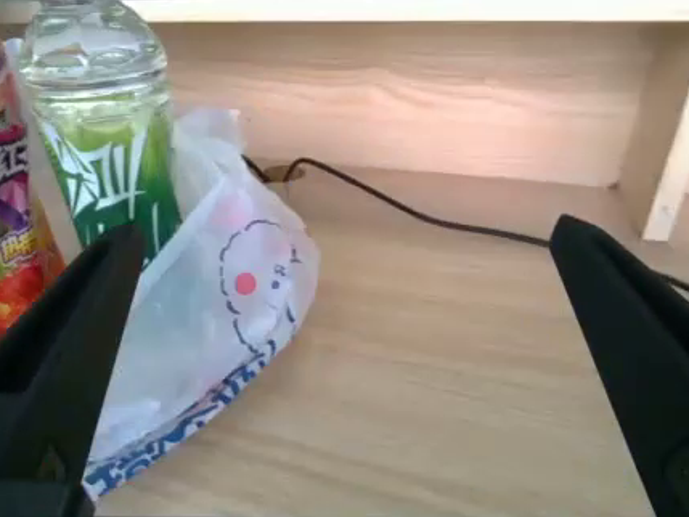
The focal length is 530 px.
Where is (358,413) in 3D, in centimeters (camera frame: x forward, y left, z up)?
(27.4, -0.8, -8.1)

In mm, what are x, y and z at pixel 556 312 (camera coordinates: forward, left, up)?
(348, -137, -35)

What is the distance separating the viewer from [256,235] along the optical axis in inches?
11.28

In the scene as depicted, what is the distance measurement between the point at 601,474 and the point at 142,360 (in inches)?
8.62

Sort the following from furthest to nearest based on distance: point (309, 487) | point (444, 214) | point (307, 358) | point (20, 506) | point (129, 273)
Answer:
point (444, 214) > point (307, 358) > point (309, 487) > point (129, 273) > point (20, 506)

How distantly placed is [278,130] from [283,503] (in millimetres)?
415

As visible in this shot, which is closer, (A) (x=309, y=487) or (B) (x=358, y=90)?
(A) (x=309, y=487)

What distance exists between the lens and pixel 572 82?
473mm

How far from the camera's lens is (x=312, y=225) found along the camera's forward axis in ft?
1.44

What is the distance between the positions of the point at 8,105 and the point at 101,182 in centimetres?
7.1

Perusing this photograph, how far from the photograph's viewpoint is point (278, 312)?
28.0cm

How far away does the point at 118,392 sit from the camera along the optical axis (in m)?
0.23

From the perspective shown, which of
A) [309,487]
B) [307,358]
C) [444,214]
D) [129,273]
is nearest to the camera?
[129,273]

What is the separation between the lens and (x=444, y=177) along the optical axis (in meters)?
0.53

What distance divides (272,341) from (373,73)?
0.33 m

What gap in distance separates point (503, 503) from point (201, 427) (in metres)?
0.15

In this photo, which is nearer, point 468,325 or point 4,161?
point 4,161

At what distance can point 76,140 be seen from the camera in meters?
0.23

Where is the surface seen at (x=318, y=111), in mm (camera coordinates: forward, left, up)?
(543, 26, 151)

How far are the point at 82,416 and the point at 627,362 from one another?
9.4 cm

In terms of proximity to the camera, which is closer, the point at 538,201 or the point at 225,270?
the point at 225,270

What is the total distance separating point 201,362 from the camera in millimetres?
256

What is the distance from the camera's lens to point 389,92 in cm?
51.7
